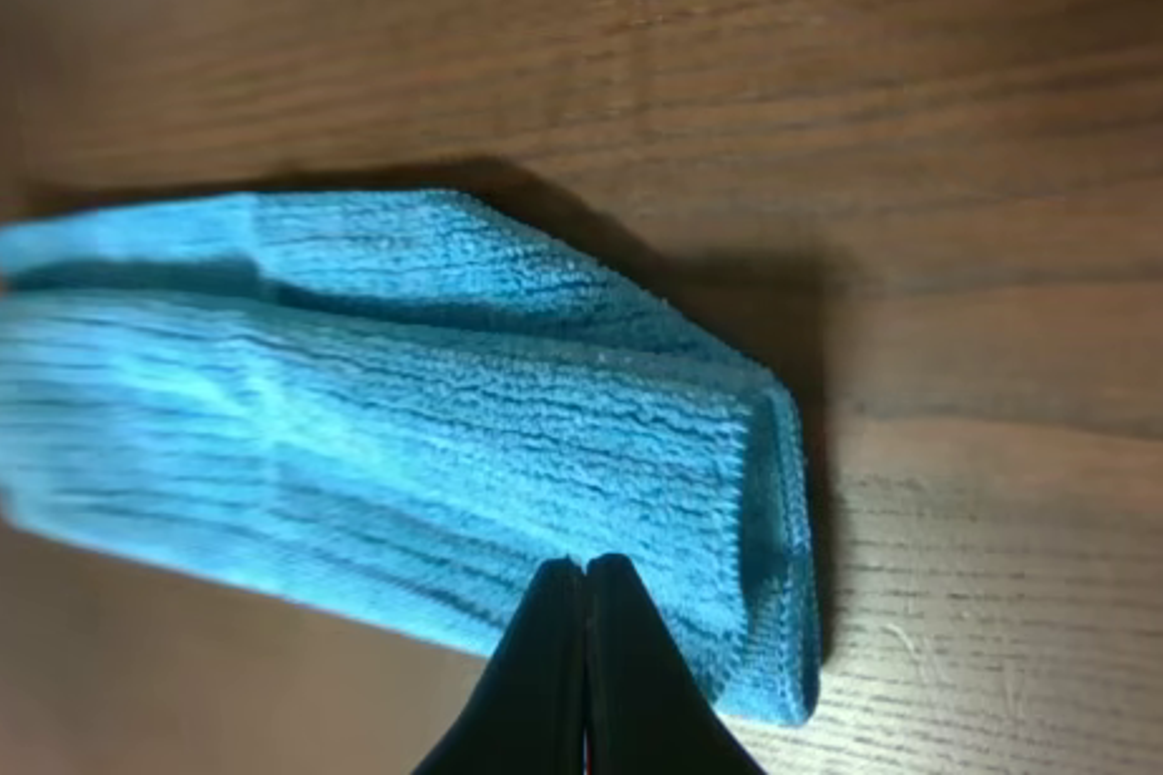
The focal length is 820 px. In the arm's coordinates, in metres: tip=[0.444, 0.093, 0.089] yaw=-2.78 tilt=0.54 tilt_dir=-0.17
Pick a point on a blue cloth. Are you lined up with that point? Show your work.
Blue cloth: at (325, 398)
Spot straight below the gripper: (736, 456)
Offset right in the image ~ -0.109 m
Offset up in the image ~ -0.005 m (measured in the arm's xy plane; from this camera angle, the point appears above the landing spot)
Image right, in the arm's axes = (cos(yaw), sin(yaw)) = (cos(-2.78), sin(-2.78)) = (-0.935, -0.354)
Image up, in the arm's axes = (-sin(yaw), cos(yaw)) = (0.354, -0.935)
Move = offset right * image right + offset up * image up = -0.109 * (-0.935, -0.354) + (-0.005) * (0.354, -0.935) = (0.100, 0.043) m
New position = tip + move = (0.444, 0.093) + (0.100, 0.043) = (0.544, 0.136) m
Distance to move = sqrt(0.100**2 + 0.043**2) = 0.109 m
Lined up (within 0.02 m)? 0.109 >= 0.02, so no
